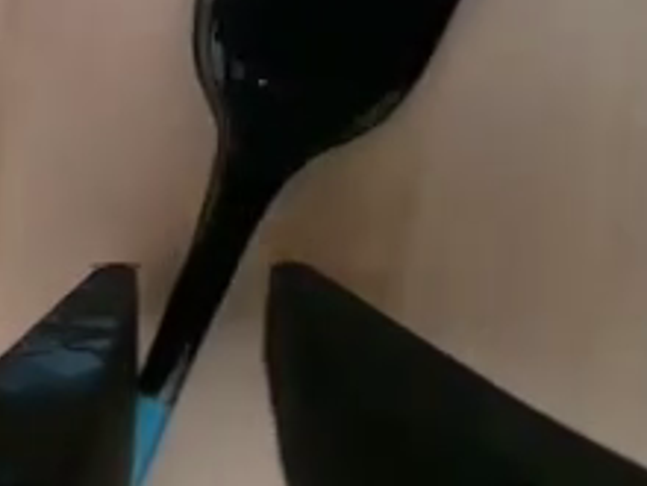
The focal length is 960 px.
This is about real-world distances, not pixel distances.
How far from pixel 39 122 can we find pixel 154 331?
0.084ft

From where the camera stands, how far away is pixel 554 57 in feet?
0.306

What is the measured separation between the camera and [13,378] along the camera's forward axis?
7.4 cm

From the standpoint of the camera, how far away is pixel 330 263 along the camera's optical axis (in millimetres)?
100

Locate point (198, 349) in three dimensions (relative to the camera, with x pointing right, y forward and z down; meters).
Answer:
(-0.014, 0.103, 0.011)

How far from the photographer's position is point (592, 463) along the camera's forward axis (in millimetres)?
69

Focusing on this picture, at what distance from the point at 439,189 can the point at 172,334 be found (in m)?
0.032

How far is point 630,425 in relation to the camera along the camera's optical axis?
0.105 m

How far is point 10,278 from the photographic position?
102mm

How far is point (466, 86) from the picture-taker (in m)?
0.094

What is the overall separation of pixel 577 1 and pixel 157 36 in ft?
0.129

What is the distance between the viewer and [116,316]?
88 millimetres

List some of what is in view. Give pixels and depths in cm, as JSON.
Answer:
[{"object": "fork", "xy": [324, 36], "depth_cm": 9.2}]

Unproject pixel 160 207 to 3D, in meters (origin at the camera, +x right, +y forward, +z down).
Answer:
(-0.017, 0.099, -0.004)
